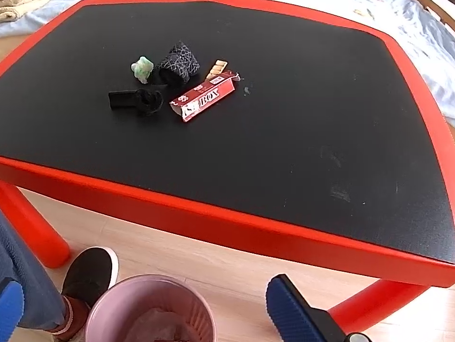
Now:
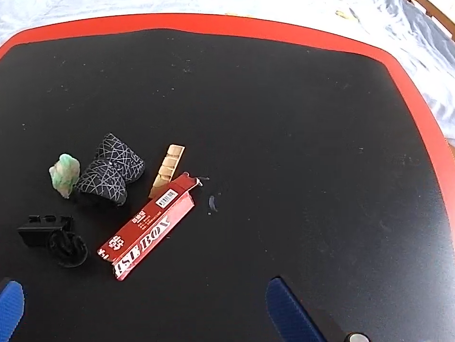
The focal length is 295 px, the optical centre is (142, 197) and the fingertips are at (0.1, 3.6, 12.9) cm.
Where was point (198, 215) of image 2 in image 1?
[238, 94]
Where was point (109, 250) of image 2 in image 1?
[178, 101]
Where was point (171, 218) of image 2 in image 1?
[220, 91]
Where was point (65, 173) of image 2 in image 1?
[144, 67]
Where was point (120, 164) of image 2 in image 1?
[186, 59]
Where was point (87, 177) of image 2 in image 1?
[164, 60]
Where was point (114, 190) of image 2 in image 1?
[182, 70]
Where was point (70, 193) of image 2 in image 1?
[147, 77]
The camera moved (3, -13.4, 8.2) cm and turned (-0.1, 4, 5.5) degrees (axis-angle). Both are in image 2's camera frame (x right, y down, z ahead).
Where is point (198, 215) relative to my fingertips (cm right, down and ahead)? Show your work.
Same point in image 1: (238, 94)
Lens distortion: too large to triangulate
Estimated depth ≈ 22.0 cm
Right of the camera = (x - centre x) × depth / focal length = (198 - 142) × 22.0 / 295 = 4.2 cm
Down from the camera = (y - centre y) × depth / focal length = (215 - 197) × 22.0 / 295 = 1.3 cm
From the fingertips = (right, down, depth) - fingertips = (4.2, 1.3, 22.0) - (0.1, 3.6, 12.9) = (4.1, -2.3, 9.1) cm
Between the fingers? no
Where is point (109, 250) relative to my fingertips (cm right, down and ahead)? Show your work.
Same point in image 1: (178, 101)
Lens distortion: small
Corrected for the turn = (178, 101) rotated by (0.1, -4, -5.5) degrees = (148, 99)
Parallax in y = 99 - 250 = -151 px
Pixels from centre = 99 - 197 = -98 px
Depth = (focal length × move down - pixels from centre × move ahead) / parallax = (295 × (-13.4) - (-98) × 8.2) / (-151) = (-3953 - (-803.6)) / (-151) = -3149.4 / (-151) = 20.9 cm
Right of the camera = (x - centre x) × depth / focal length = (109 - 142) × 20.9 / 295 = -2.3 cm
Down from the camera = (y - centre y) × depth / focal length = (250 - 197) × 20.9 / 295 = 3.8 cm
From the fingertips = (right, down, depth) - fingertips = (-2.3, 3.8, 20.9) - (0.1, 3.6, 12.9) = (-2.4, 0.2, 8.0) cm
Between the fingers? no
